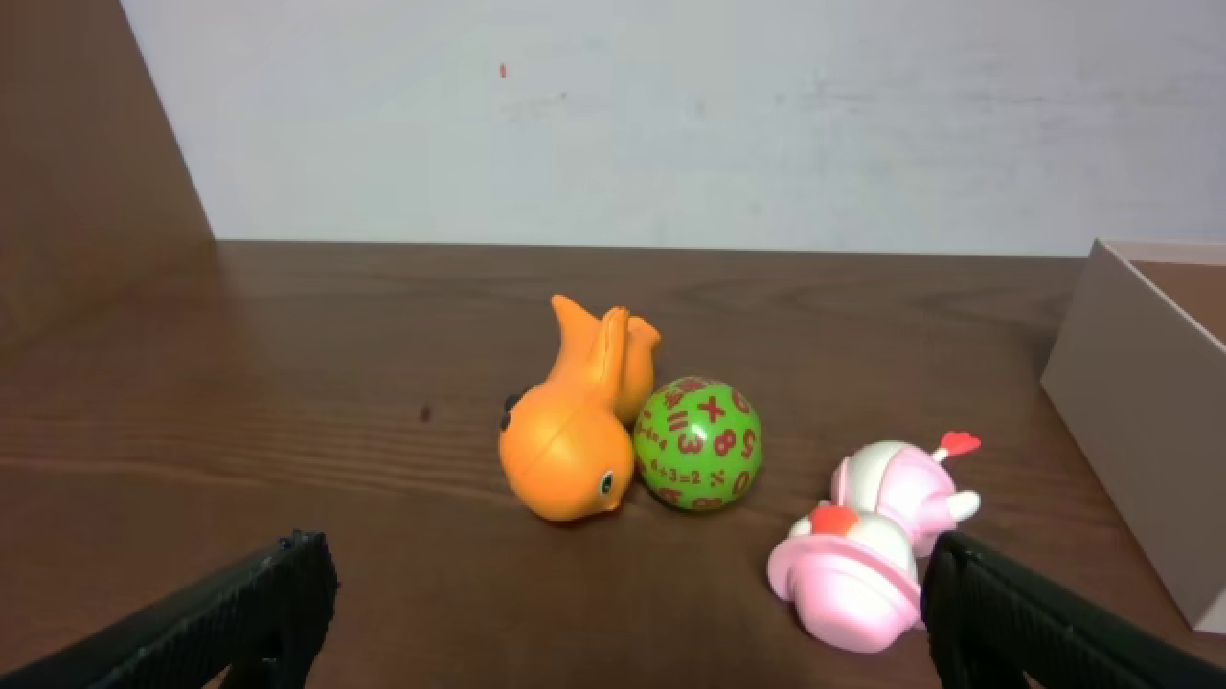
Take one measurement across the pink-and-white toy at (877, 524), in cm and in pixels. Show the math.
Actual span: about 9.6 cm
Endpoints: (820, 638), (916, 449)
Span in pixels = sqrt((916 - 820)^2 + (638 - 449)^2) = 212 px
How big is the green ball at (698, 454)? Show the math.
Actual span: about 6.5 cm
Endpoints: (698, 377), (698, 510)
Span in pixels = 510 - 377 = 133 px
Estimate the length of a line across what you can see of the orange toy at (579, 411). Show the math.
Actual span: about 6.2 cm
Endpoints: (512, 396), (627, 423)
Span in pixels = sqrt((627 - 512)^2 + (423 - 396)^2) = 118 px
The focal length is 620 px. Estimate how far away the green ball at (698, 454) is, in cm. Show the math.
Depth = focal length * actual span / span in pixels = 620 * 6.5 / 133 = 30.3 cm
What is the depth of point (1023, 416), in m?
0.386
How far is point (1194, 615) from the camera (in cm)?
25.7
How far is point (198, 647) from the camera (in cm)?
7.0
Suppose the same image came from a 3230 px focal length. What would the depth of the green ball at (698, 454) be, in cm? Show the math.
Depth = focal length * actual span / span in pixels = 3230 * 6.5 / 133 = 157.9 cm
